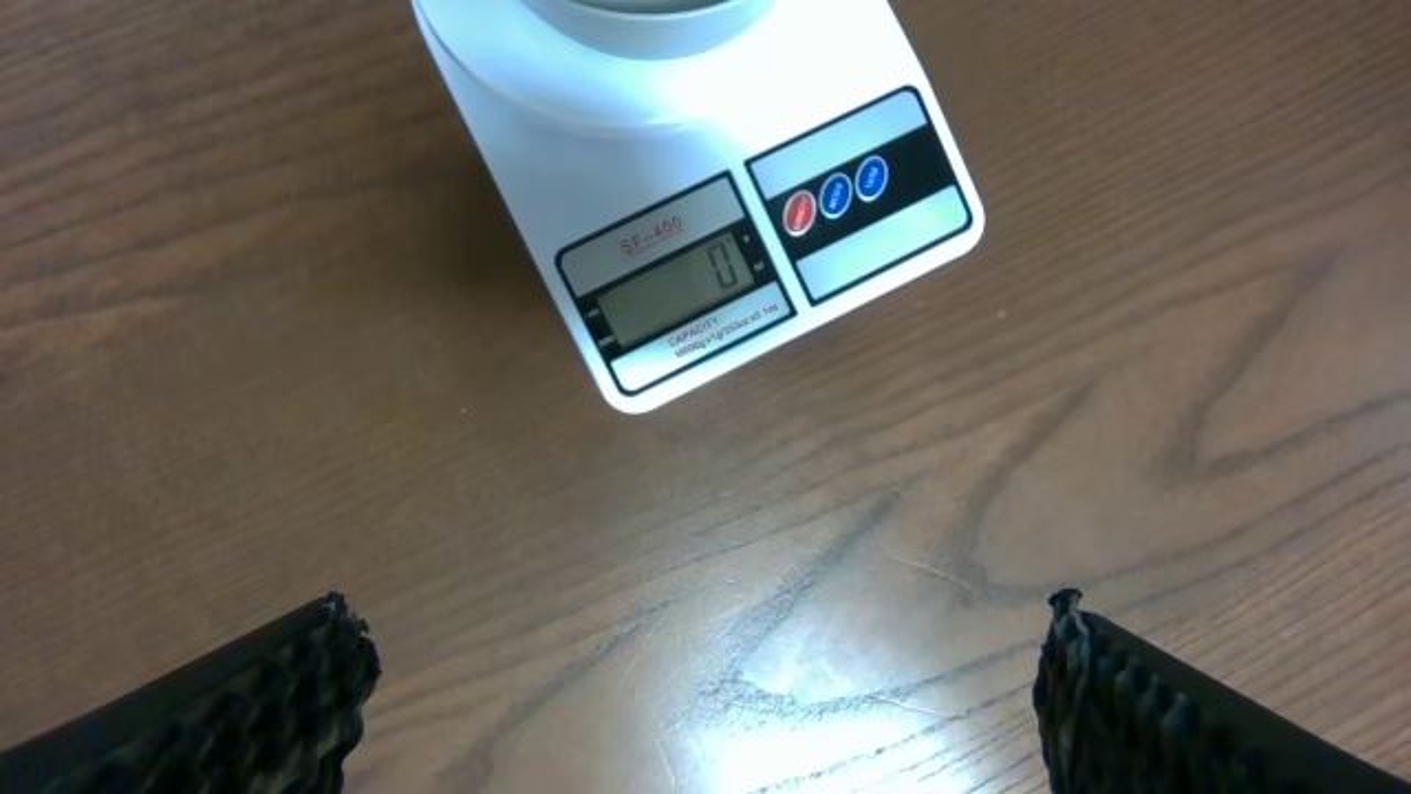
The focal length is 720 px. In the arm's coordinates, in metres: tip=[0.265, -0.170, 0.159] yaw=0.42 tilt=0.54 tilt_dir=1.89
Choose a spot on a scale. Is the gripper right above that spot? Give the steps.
Scale: pixel (713, 133)
Going straight down, the gripper lands at: (679, 526)
Error right in the image ≈ 0.009 m
Error up in the image ≈ 0.136 m
Image right, in the arm's axes = (cos(yaw), sin(yaw)) = (cos(0.42), sin(0.42)) = (0.913, 0.408)
Image up, in the arm's axes = (-sin(yaw), cos(yaw)) = (-0.408, 0.913)
Move = error right × image right + error up × image up = 0.009 × (0.913, 0.408) + 0.136 × (-0.408, 0.913) = (-0.047, 0.128) m
New position = tip + move = (0.265, -0.170) + (-0.047, 0.128) = (0.218, -0.042) m
Length of the move = √((-0.047)² + 0.128²) = 0.136 m
Lined up (within 0.02 m)? 0.136 ≥ 0.02, so no
